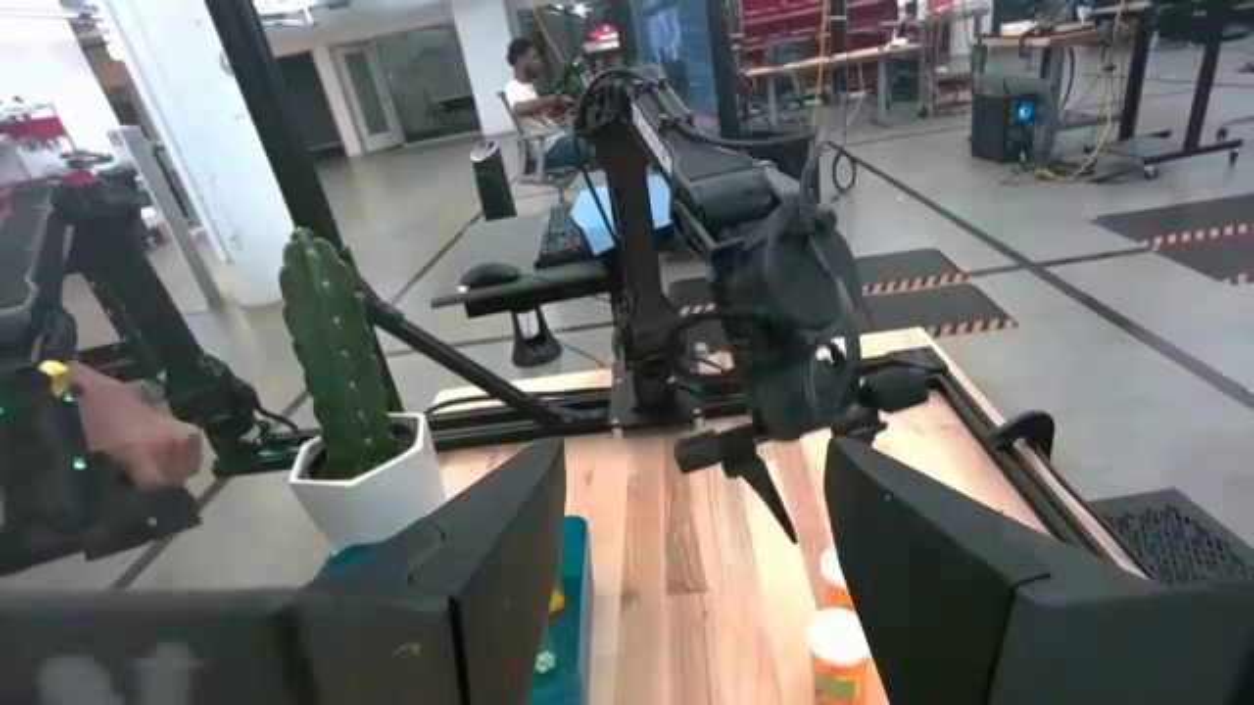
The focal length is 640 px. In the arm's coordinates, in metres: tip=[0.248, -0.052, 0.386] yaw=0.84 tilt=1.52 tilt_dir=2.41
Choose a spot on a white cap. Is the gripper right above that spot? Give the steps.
White cap: pixel (833, 635)
Going straight down, the gripper lands: below the picture
Error right in the picture ≈ 0.095 m
Error up in the picture ≈ 0.242 m
Picture right, in the arm's axes = (cos(yaw), sin(yaw)) = (cos(0.84), sin(0.84)) = (0.667, 0.745)
Picture up, in the arm's axes = (-sin(yaw), cos(yaw)) = (-0.745, 0.667)
Move = error right * picture right + error up * picture up = 0.095 * (0.667, 0.745) + 0.242 * (-0.745, 0.667) = (-0.117, 0.232) m
New position = tip + move = (0.248, -0.052) + (-0.117, 0.232) = (0.131, 0.180) m
Length of the move = sqrt((-0.117)^2 + 0.232^2) = 0.260 m
Lined up (within 0.02 m)? 0.260 >= 0.02, so no
